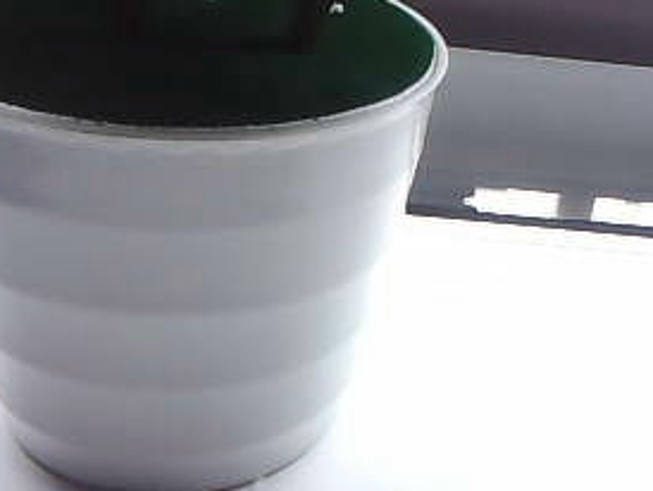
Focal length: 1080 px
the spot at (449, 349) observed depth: 423 millimetres
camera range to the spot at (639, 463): 368 millimetres
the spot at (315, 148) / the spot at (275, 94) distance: 45 millimetres
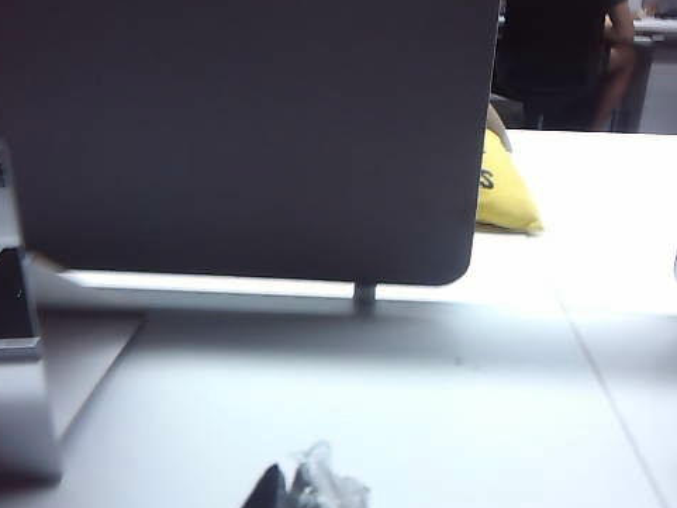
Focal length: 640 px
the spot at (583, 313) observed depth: 645 millimetres
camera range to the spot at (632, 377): 549 millimetres
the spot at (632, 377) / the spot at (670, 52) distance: 3534 millimetres
